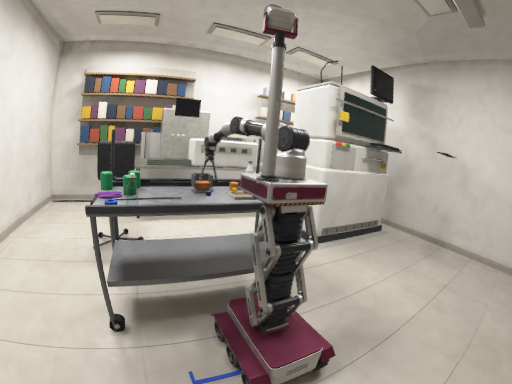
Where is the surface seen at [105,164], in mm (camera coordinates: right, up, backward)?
(-1770, 323, -2370)

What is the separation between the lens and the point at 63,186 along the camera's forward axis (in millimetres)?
3704

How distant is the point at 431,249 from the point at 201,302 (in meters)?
3.525

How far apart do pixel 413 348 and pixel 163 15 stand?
5030 mm

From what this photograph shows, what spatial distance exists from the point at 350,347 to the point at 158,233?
2.602 metres

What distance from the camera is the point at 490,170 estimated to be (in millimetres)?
2353

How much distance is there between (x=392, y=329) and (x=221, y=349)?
1.306m

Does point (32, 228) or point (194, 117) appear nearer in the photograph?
point (32, 228)

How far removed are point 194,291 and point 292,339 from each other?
104.6 cm

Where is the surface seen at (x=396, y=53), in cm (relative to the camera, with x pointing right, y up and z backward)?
(256.0, 252.4, -324.0)

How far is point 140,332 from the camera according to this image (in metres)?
1.250

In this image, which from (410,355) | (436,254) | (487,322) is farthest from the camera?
(436,254)

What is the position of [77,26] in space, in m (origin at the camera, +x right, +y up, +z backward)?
(-3.162, 2.932, -2.572)

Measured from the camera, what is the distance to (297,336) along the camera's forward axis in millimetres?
1102

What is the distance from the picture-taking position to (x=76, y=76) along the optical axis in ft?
10.965

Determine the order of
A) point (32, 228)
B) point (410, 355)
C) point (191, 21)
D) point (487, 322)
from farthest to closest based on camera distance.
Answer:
point (191, 21) > point (32, 228) > point (487, 322) > point (410, 355)

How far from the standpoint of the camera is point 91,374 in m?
0.799

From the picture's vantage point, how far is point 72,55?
3166mm

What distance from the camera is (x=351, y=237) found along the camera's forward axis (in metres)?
3.440

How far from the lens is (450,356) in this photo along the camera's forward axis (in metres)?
0.991

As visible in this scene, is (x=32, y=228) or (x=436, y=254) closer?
(x=32, y=228)

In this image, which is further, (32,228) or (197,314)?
(32,228)

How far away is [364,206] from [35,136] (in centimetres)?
573.1
